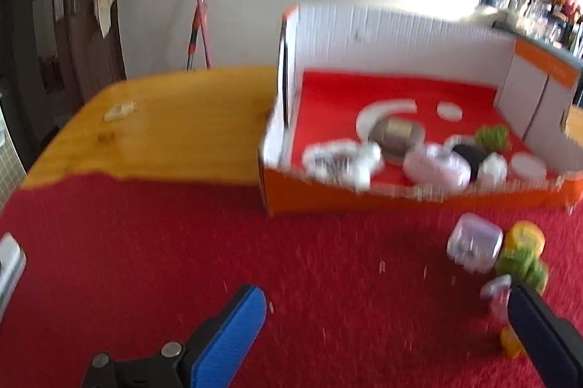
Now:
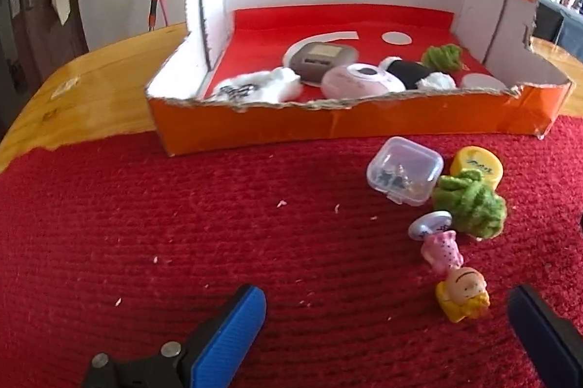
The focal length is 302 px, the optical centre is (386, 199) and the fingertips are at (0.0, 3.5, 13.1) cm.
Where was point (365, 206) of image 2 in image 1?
[445, 270]
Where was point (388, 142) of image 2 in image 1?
[461, 218]
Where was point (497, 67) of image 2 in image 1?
[535, 144]
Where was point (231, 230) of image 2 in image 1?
[341, 286]
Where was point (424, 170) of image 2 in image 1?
[490, 245]
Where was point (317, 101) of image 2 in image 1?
[415, 191]
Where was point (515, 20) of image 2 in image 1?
[554, 104]
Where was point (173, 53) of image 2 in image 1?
[271, 117]
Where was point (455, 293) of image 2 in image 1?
[513, 337]
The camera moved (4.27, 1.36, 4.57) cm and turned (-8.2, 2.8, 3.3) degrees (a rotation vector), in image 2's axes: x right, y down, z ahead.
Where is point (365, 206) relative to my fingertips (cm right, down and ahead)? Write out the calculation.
Same point in image 1: (445, 270)
Lens distortion: small
Corrected for the turn = (445, 270) rotated by (8.2, -2.8, -3.3) degrees = (431, 222)
Disparity in x = 431 − 365 = 66 px
Pixels from centre = 431 − 386 = 45 px
Depth = (focal length × move right − pixels from centre × move ahead) / disparity = (302 × 4.27 − 45 × 4.57) / 66 = (1289.54 − 205.65) / 66 = 1083.89 / 66 = 16.4 cm
Right of the camera = (x − centre x) × depth / focal length = (365 − 386) × 16.4 / 302 = -1.1 cm
Down from the camera = (y − centre y) × depth / focal length = (206 − 199) × 16.4 / 302 = 0.4 cm
From the fingertips = (right, down, depth) − fingertips = (-1.1, 0.4, 16.4) − (0.0, 3.5, 13.1) = (-1.1, -3.1, 3.3) cm
Would the fingertips close on that exact spot? no
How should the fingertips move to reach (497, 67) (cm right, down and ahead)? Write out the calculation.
Same point in image 1: (535, 144)
Lens distortion: too large to triangulate
Depth ≈ 27.0 cm
Right of the camera ≈ 11.2 cm
Down from the camera ≈ -13.4 cm
From the fingertips = (right, down, depth) − fingertips = (11.2, -13.4, 27.0) − (0.0, 3.5, 13.1) = (11.2, -16.9, 13.9) cm
Would the fingertips close on that exact spot? no
